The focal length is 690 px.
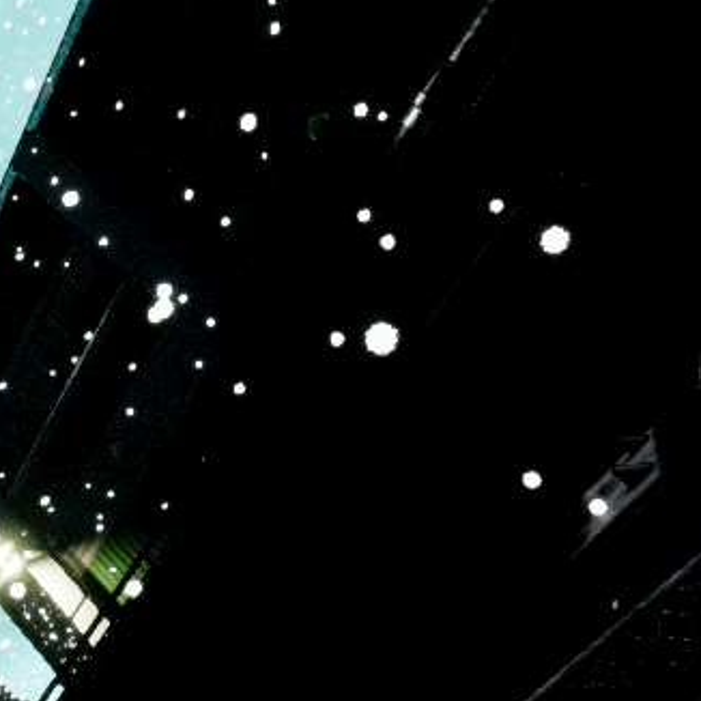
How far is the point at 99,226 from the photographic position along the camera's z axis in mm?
14643

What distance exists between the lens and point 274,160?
43.9 feet

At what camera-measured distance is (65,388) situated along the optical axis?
15.5m

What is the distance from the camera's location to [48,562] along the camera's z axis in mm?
15803

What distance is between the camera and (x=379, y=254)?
12724 mm

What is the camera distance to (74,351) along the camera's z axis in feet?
50.9

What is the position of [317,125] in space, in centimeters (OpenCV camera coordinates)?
(-72, -398, 1275)

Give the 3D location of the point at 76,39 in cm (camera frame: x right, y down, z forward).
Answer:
(-604, -670, 1483)

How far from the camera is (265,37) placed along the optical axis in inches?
524

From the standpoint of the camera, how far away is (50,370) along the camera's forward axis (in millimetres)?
15832

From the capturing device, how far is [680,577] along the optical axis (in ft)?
7.62

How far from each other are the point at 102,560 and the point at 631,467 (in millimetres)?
12593

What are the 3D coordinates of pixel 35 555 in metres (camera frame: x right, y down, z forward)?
(-7.97, 5.14, 15.94)
